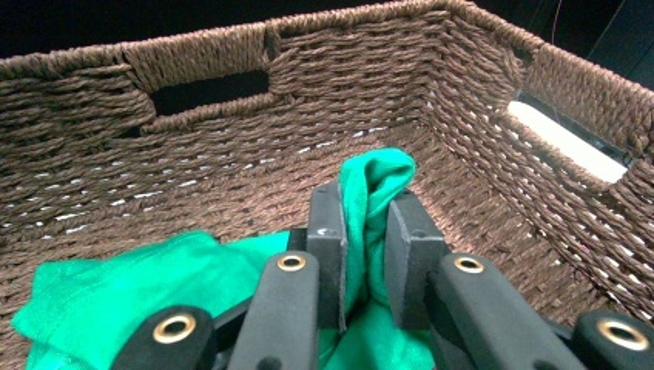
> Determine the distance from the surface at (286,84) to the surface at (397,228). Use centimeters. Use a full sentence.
The segment joining the surface at (286,84) and the surface at (397,228) has a length of 18.8 centimetres.
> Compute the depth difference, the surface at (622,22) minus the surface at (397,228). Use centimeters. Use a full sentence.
The distance from the camera to the surface at (622,22) exceeds that to the surface at (397,228) by 94.9 centimetres.
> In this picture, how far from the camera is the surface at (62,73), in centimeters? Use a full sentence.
The depth of the surface at (62,73) is 17.8 centimetres.
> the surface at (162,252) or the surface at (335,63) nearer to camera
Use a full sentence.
When the surface at (162,252) and the surface at (335,63) are compared by distance to the camera, the closer is the surface at (162,252).
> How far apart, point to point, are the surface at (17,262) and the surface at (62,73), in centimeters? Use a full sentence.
The surface at (17,262) and the surface at (62,73) sit about 13.4 centimetres from each other.
